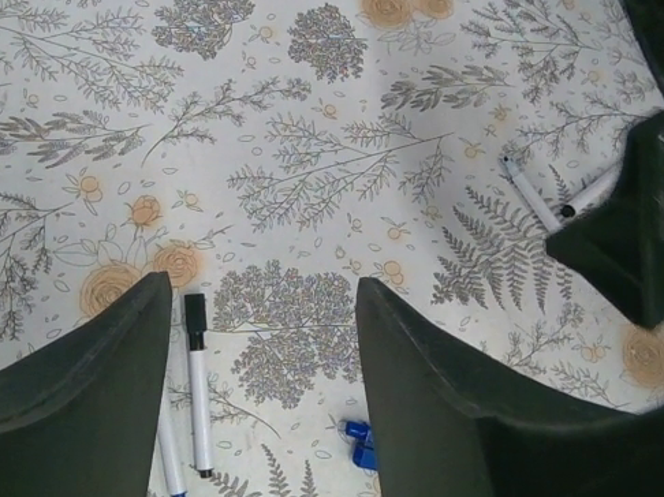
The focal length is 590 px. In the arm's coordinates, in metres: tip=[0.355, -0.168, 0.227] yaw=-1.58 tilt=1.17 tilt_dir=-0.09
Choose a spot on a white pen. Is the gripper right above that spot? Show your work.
White pen: at (194, 299)
Where the gripper would land: (201, 346)
Error right in the picture ~ -0.005 m
Error up in the picture ~ 0.027 m
Picture right, in the arm's axes = (cos(yaw), sin(yaw)) = (cos(-1.58), sin(-1.58)) = (-0.009, -1.000)
Picture up, in the arm's axes = (-sin(yaw), cos(yaw)) = (1.000, -0.009)
Move = error right * picture right + error up * picture up = -0.005 * (-0.009, -1.000) + 0.027 * (1.000, -0.009) = (0.027, 0.005) m
Goal = tip + move = (0.355, -0.168) + (0.027, 0.005) = (0.382, -0.163) m
Length of the move = sqrt(0.027**2 + 0.005**2) = 0.027 m
Lined up (within 0.02 m)? 0.027 >= 0.02, so no
